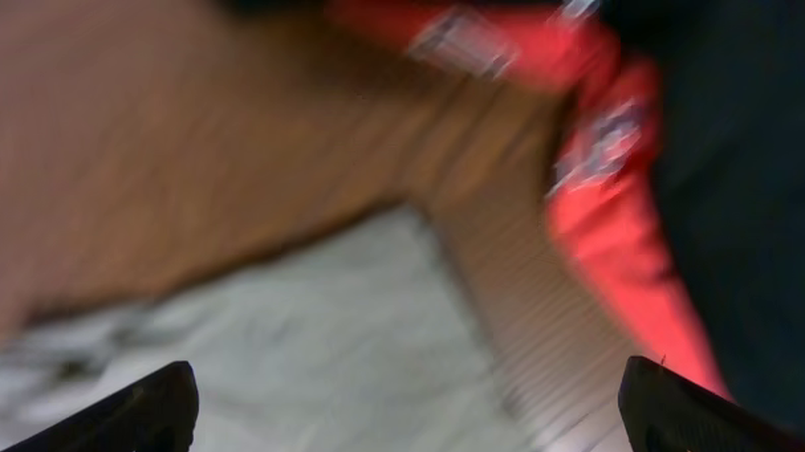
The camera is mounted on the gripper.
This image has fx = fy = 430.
distance from fingertips to the grey garment at x=326, y=339?
A) 26 centimeters B) 16 centimeters
=> B) 16 centimeters
